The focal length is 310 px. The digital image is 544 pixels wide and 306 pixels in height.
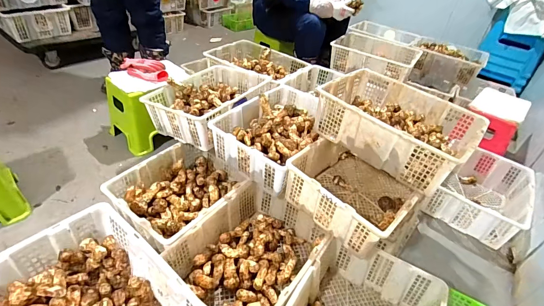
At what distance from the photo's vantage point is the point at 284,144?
1.089 meters

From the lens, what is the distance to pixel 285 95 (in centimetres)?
136.1

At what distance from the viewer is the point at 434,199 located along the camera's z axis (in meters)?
1.212

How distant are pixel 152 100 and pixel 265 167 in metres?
0.590

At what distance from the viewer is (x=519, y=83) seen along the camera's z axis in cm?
213.6

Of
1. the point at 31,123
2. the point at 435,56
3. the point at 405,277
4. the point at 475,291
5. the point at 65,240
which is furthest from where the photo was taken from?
the point at 435,56

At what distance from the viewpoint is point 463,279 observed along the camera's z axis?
41.54 inches

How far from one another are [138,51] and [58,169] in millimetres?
823

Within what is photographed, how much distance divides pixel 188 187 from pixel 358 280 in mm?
664

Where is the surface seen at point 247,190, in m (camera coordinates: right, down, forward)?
(-0.087, 0.134, 1.108)

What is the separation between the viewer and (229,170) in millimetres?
1325

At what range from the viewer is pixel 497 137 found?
1.457 metres

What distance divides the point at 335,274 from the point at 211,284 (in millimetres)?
410

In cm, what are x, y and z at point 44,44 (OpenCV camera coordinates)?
(-129.9, -62.0, 175.6)

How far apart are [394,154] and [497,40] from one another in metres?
2.031

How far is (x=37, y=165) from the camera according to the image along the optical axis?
4.099 feet

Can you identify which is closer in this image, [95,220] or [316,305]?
[95,220]

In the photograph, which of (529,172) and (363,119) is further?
(529,172)

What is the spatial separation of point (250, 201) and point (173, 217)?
27.9 cm

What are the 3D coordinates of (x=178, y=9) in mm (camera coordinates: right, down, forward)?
(-742, -1138, 2447)

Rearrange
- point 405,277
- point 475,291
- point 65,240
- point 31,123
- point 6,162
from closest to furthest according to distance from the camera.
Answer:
1. point 65,240
2. point 405,277
3. point 475,291
4. point 6,162
5. point 31,123

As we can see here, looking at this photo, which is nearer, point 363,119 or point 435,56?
point 363,119

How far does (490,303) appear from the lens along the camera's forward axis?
0.989m
